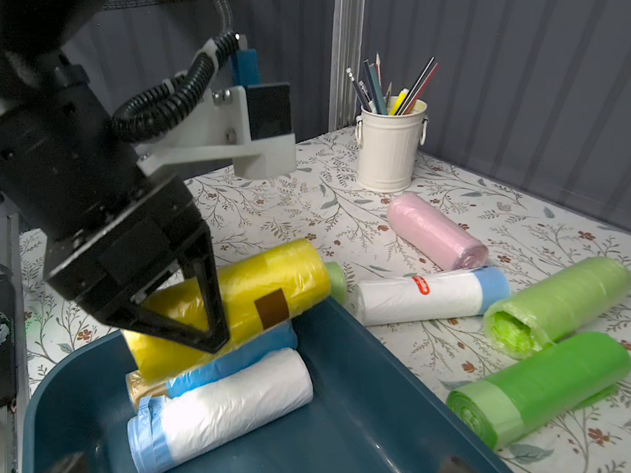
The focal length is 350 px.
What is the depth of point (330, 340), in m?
0.311
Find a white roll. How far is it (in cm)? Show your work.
Pixel: (177, 428)
Opposite edges: (130, 446), (304, 364)
Apparent size = √((304 − 130)² + (446 − 364)²) = 192 px
Real size ≈ 14.4 cm
Distance = focal length × real size / apparent size = 350 × 14.4 / 192 = 26.2 cm
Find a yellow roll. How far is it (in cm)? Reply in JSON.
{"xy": [275, 285], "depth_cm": 22.2}
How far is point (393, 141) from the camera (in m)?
0.531
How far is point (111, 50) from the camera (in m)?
0.615
